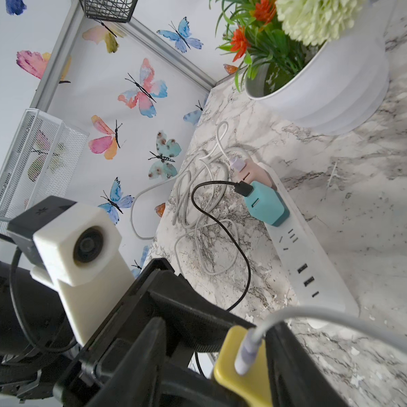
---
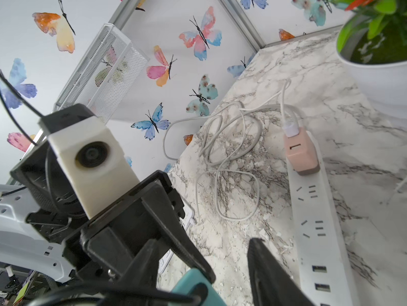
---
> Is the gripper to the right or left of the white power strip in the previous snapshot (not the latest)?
left
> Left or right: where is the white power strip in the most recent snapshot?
right
